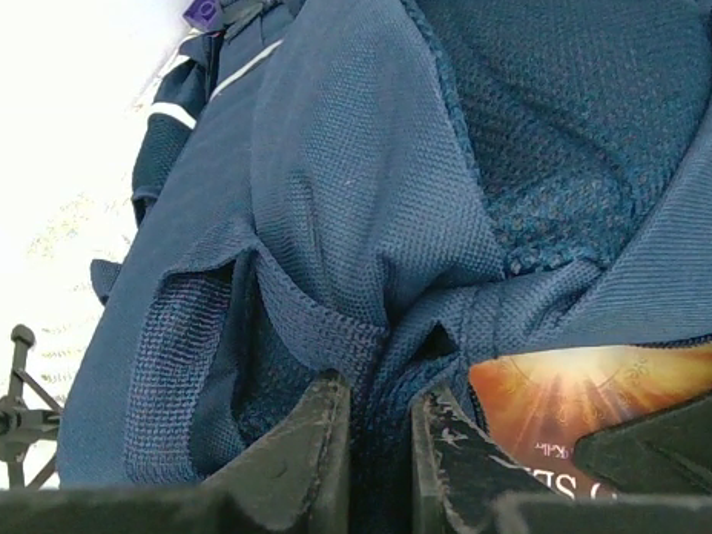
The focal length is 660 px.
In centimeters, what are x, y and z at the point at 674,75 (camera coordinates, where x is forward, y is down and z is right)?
(15.8, -4.7, 7.8)

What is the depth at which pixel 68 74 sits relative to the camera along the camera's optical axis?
0.522 m

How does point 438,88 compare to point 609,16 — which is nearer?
point 438,88

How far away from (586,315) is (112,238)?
0.472 meters

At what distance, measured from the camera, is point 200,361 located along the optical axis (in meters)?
0.141

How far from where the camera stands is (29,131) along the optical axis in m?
0.522

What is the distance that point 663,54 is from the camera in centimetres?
16.0

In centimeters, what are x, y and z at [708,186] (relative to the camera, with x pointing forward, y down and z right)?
(14.7, -1.9, 8.1)

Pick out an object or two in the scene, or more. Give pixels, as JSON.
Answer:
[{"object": "book", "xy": [600, 385]}, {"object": "bag", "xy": [479, 148]}]

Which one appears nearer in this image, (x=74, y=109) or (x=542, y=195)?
(x=542, y=195)

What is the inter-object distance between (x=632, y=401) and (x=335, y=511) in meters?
0.210

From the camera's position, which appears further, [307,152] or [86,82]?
[86,82]

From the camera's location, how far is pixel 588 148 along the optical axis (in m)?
0.147

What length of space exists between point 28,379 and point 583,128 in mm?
442

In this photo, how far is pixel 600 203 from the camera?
0.136 metres

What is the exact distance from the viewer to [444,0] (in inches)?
7.36

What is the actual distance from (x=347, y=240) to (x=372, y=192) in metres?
0.011

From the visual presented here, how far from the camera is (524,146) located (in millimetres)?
150
